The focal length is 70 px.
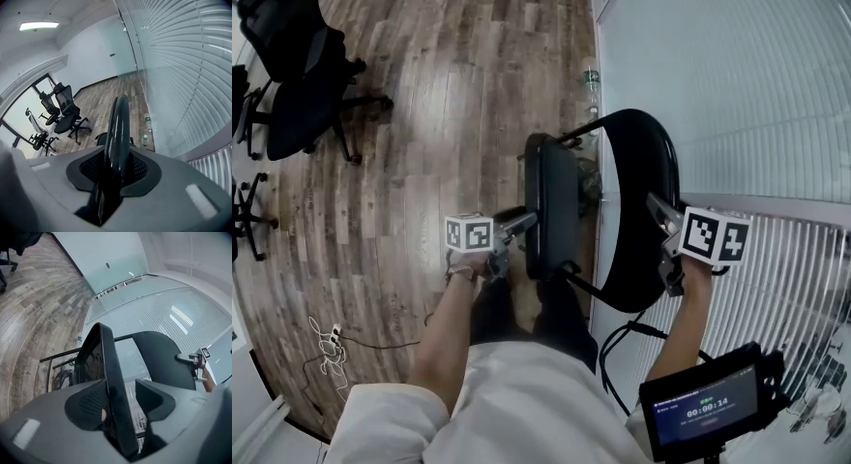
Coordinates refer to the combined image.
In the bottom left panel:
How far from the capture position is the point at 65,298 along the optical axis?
0.864 m

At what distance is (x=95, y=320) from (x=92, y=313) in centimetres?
35.1

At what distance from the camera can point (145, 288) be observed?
0.997 metres

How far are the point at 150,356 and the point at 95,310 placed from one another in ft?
4.818

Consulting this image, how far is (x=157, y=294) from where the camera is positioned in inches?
30.90

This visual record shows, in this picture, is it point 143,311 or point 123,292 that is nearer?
point 143,311

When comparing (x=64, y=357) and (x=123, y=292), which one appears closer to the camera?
(x=64, y=357)

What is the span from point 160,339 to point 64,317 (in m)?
1.165

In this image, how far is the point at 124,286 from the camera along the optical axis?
1416mm

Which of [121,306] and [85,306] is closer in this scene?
[121,306]

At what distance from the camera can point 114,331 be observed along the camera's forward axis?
802 mm

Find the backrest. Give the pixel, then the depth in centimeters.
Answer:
[163,356], 26.4 centimeters

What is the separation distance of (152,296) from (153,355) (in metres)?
1.039

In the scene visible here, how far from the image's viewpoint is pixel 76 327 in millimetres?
1018

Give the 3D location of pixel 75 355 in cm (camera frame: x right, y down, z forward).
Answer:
(-52.2, 9.7, 82.7)

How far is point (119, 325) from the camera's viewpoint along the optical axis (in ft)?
2.654

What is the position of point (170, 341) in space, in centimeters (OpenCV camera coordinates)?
(27.4, -3.3, 28.6)

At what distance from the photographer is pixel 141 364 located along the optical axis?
1.667 feet
